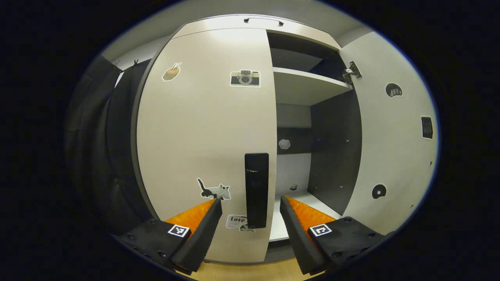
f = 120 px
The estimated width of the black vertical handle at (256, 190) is 28 mm.
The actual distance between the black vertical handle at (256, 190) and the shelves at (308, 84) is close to 301 mm.
